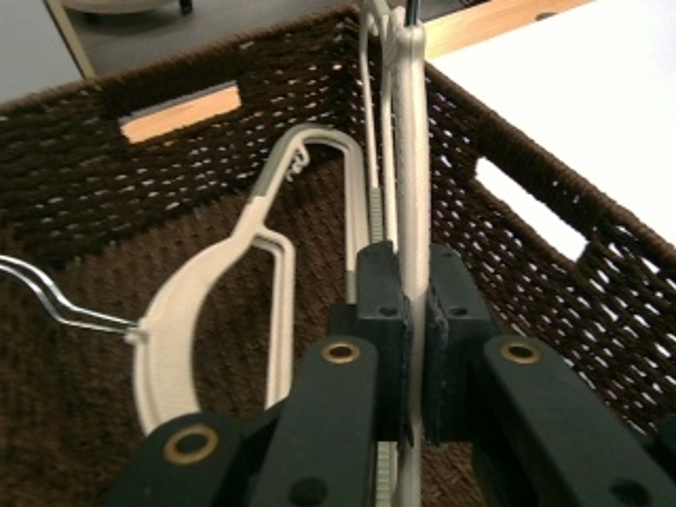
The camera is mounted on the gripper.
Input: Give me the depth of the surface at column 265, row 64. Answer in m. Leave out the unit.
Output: 0.31
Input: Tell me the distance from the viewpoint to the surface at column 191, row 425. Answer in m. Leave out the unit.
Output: 0.06
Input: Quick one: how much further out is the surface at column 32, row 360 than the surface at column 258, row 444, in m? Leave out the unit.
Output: 0.17
